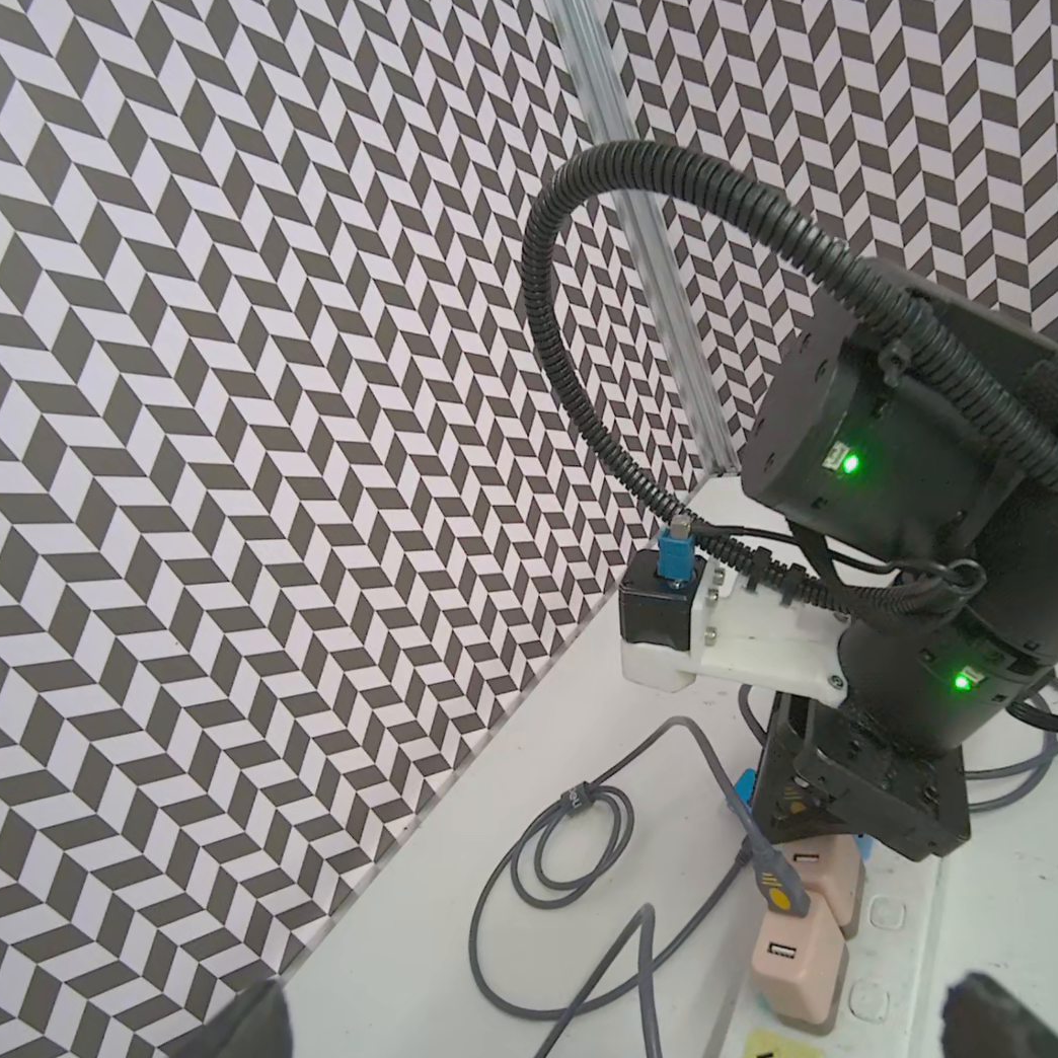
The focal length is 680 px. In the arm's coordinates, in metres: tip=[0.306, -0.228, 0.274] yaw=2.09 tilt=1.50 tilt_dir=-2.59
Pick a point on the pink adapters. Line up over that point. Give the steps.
Pink adapters: pixel (800, 970)
Where the gripper would land: below the picture
Error right in the picture: about 0.006 m
Error up in the picture: about 0.122 m
Picture right, in the arm's axes = (cos(yaw), sin(yaw)) = (cos(2.09), sin(2.09)) = (-0.496, 0.868)
Picture up, in the arm's axes = (-sin(yaw), cos(yaw)) = (-0.868, -0.496)
Move = error right * picture right + error up * picture up = 0.006 * (-0.496, 0.868) + 0.122 * (-0.868, -0.496) = (-0.109, -0.055) m
New position = tip + move = (0.306, -0.228) + (-0.109, -0.055) = (0.197, -0.283) m
Length of the move = sqrt((-0.109)^2 + (-0.055)^2) = 0.122 m
Lined up before moving (within 0.02 m)? 0.122 >= 0.02, so no
